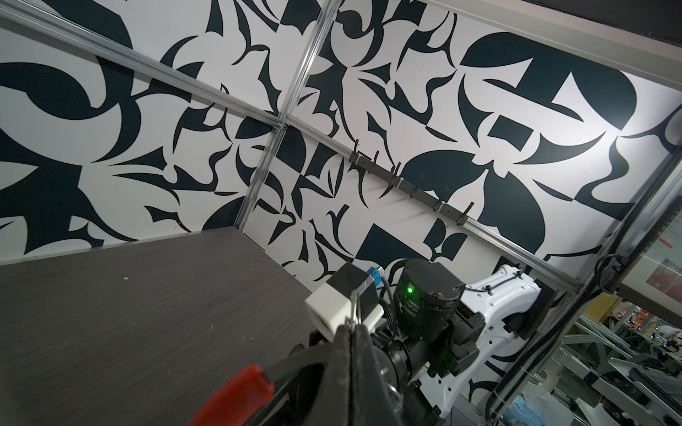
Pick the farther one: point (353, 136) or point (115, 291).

Point (353, 136)

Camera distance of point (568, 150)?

622 mm

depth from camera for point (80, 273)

484 mm

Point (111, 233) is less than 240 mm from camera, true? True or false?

False

